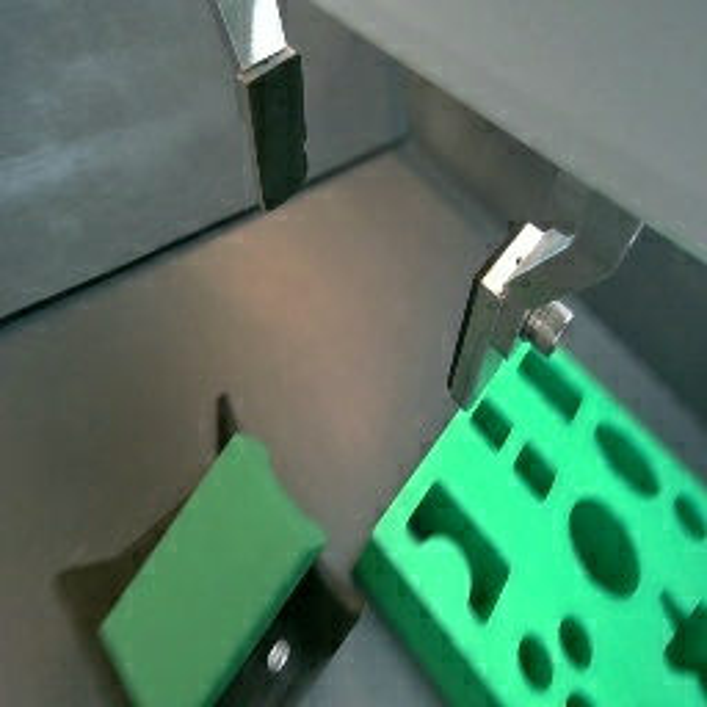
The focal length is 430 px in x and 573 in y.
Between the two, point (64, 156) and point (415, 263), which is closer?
point (64, 156)

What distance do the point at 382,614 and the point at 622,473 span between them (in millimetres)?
231

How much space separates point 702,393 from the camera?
0.449 meters

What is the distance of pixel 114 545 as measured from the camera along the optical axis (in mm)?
267

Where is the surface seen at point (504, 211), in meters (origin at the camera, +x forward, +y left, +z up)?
(0.542, -0.200, 0.135)

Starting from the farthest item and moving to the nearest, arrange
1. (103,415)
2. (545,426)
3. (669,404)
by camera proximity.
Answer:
1. (669,404)
2. (545,426)
3. (103,415)

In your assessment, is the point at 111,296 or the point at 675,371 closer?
the point at 111,296

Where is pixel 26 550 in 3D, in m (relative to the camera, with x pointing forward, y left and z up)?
(0.254, 0.190, -0.088)

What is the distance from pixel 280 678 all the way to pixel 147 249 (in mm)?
282

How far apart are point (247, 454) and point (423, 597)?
121 mm

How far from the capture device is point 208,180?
41.2 centimetres

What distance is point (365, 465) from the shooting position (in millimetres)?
338

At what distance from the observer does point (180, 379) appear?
33.4 cm

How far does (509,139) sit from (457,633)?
0.437 meters

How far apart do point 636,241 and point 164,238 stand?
19.02 inches

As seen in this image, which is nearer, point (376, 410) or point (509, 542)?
point (509, 542)

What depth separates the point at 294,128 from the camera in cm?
15.3

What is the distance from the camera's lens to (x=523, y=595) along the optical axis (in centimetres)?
26.3

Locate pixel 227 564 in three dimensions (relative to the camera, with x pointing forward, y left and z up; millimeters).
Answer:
(206, 56, -76)

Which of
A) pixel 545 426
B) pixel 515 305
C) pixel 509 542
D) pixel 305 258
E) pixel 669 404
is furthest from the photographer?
pixel 669 404

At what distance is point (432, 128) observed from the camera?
0.572 metres

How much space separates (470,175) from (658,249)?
219 millimetres

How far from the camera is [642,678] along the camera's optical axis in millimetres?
256
